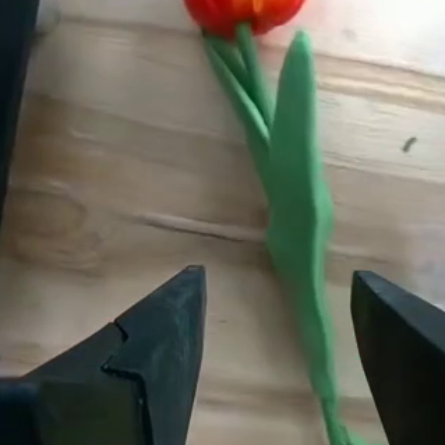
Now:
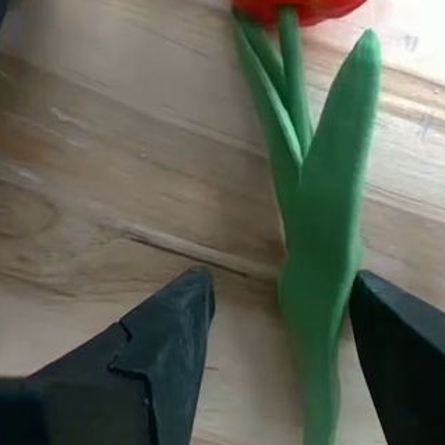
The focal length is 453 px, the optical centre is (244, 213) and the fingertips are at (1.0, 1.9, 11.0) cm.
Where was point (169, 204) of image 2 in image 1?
[172, 192]
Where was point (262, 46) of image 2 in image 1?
[229, 56]
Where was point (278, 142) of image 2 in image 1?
[251, 131]
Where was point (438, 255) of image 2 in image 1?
[401, 204]
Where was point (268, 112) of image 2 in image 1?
[240, 108]
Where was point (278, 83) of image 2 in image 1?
[245, 84]
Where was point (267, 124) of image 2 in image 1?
[240, 118]
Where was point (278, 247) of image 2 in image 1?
[264, 214]
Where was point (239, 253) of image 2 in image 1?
[234, 223]
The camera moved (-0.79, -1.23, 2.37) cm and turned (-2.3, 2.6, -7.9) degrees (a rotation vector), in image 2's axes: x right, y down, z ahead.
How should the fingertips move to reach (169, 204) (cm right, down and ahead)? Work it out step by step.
In image 1: (172, 192)
Lens distortion: small
Without the rotation = (172, 192) rotated by (2.3, -2.6, 7.9) degrees = (155, 162)
Parallax in y = 162 − 204 = -42 px
Pixels from centre = 162 − 213 = -51 px
Depth = (focal length × move down − pixels from centre × move ahead) ÷ parallax = (453 × (-1.23) − (-51) × 2.37) ÷ (-42) = (-557.19 − (-120.87)) ÷ (-42) = -436.32 ÷ (-42) = 10.4 cm
Right of the camera = (x − centre x) × depth ÷ focal length = (169 − 244) × 10.4 ÷ 453 = -1.7 cm
Down from the camera = (y − centre y) × depth ÷ focal length = (204 − 213) × 10.4 ÷ 453 = -0.2 cm
Offset = (right, down, depth) − fingertips = (-1.7, -0.2, 10.4) − (1.0, 1.9, 11.0) = (-2.7, -2.1, -0.6) cm
If I closed now, would that point be between the fingertips? no
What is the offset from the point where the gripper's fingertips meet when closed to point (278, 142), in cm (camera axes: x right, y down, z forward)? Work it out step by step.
In image 1: (251, 131)
Lens distortion: small
Without the rotation = (251, 131) rotated by (2.3, -2.6, 7.9) degrees = (243, 112)
Parallax in x = 243 − 278 = -35 px
Pixels from centre = 243 − 244 = -1 px
Depth = (focal length × move right − pixels from centre × move ahead) ÷ parallax = (453 × (-0.79) − (-1) × 2.37) ÷ (-35) = (-357.87 − (-2.37)) ÷ (-35) = -355.5 ÷ (-35) = 10.2 cm
Right of the camera = (x − centre x) × depth ÷ focal length = (278 − 244) × 10.2 ÷ 453 = 0.8 cm
Down from the camera = (y − centre y) × depth ÷ focal length = (142 − 213) × 10.2 ÷ 453 = -1.6 cm
Offset = (right, down, depth) − fingertips = (0.8, -1.6, 10.2) − (1.0, 1.9, 11.0) = (-0.2, -3.5, -0.8) cm
If I closed now, would that point be between the fingertips? no
